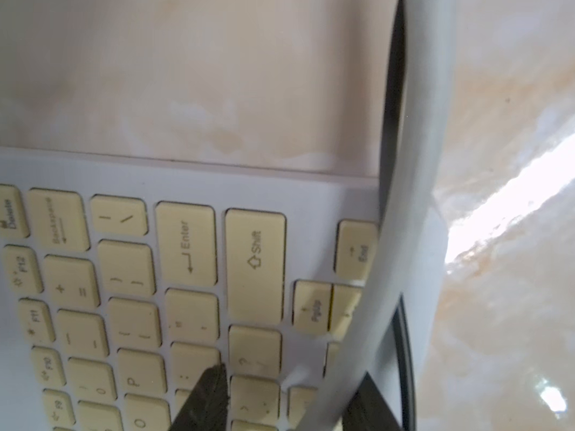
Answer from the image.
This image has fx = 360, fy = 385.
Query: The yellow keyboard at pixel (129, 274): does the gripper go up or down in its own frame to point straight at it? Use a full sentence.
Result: For pointing at the yellow keyboard at pixel (129, 274), the required vertical shift in the gripper's frame is up.
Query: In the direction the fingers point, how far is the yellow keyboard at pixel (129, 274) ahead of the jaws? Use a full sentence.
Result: Ignoring sideways offset, the yellow keyboard at pixel (129, 274) is ahead of the fingertips along the gripper's pointing direction by 13 mm.
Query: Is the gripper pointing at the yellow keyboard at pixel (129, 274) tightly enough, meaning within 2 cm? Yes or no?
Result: no
